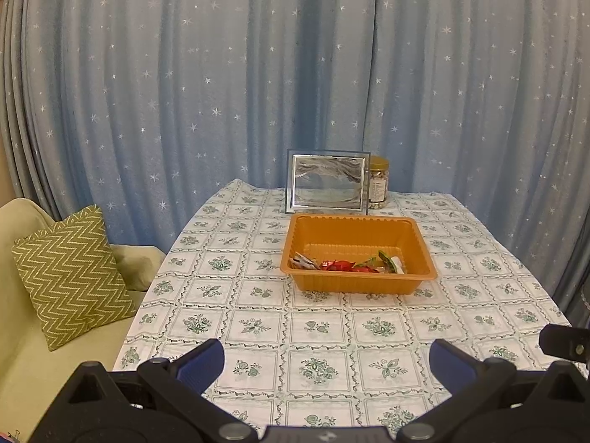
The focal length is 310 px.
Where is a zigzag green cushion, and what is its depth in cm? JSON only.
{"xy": [66, 264], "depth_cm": 74.5}
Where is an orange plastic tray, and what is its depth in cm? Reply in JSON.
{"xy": [320, 237], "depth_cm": 68.8}
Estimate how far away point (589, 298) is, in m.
1.10
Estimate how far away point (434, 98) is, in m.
0.87
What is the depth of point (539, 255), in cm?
130.7
